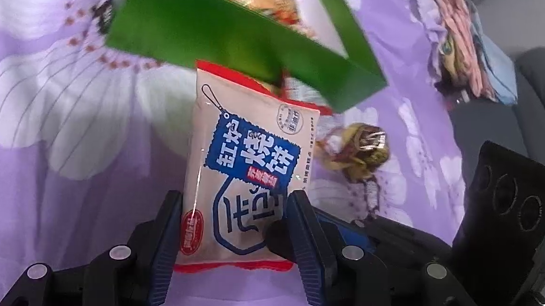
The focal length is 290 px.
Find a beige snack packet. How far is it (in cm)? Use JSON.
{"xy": [252, 141], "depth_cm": 12.2}
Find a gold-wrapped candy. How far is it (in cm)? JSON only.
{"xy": [354, 149], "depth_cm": 25.5}
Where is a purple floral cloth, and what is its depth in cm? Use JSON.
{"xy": [18, 143], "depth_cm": 11.3}
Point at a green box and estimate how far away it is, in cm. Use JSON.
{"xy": [165, 17], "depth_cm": 16.5}
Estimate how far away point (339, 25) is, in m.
0.348
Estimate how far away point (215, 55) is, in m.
0.206
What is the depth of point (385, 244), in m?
0.137
